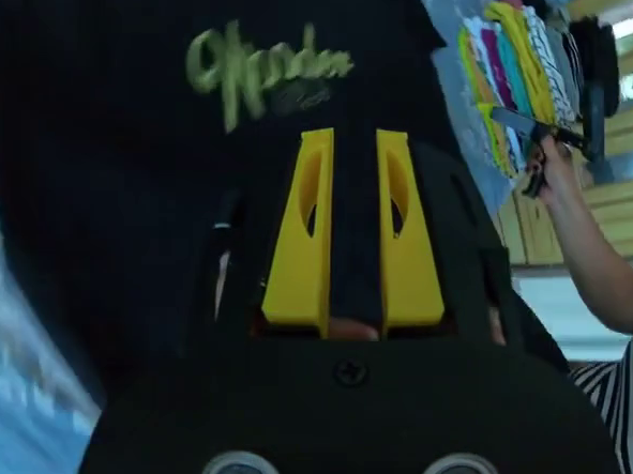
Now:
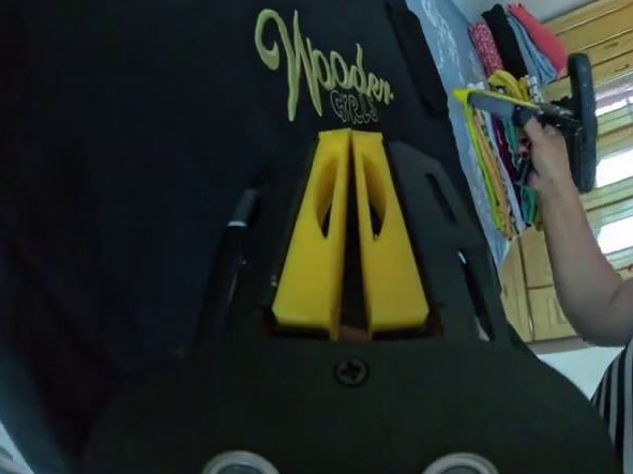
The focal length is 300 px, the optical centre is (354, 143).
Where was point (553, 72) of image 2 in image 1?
out of view
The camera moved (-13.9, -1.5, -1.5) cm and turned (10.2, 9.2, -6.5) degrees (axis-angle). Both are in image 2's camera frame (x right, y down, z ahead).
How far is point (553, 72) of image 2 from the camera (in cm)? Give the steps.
In image 1: out of view, so can't triangulate
Depth ≈ 128.1 cm
